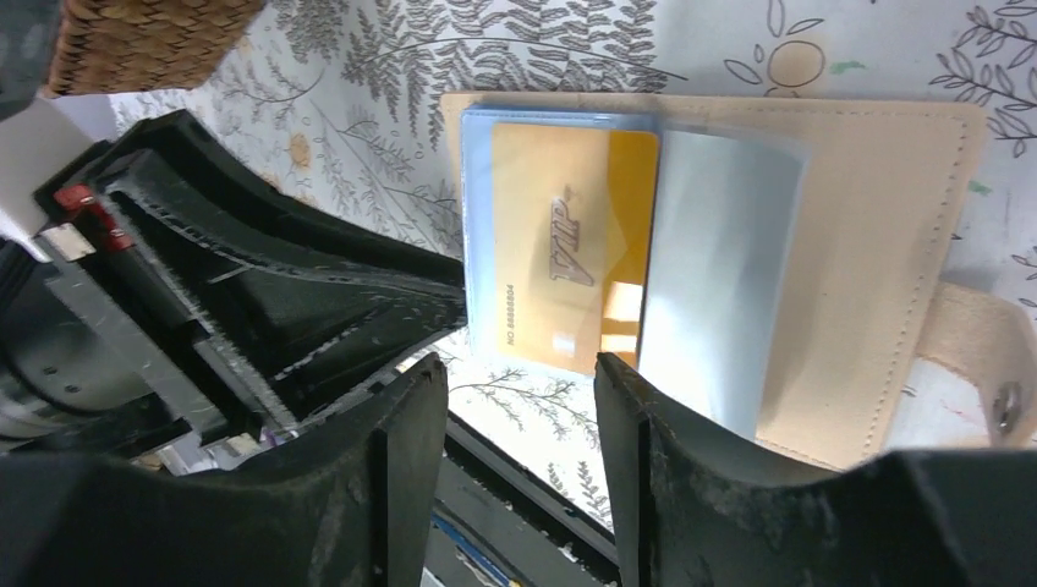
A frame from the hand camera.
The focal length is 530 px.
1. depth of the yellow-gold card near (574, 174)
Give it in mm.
It's about 164 millimetres away.
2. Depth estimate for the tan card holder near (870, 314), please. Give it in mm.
Roughly 139 millimetres from the viewpoint.
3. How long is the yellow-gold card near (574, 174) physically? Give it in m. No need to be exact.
Looks like 0.08 metres.
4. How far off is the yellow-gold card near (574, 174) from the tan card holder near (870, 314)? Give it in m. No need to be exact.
It comes to 0.09 metres.
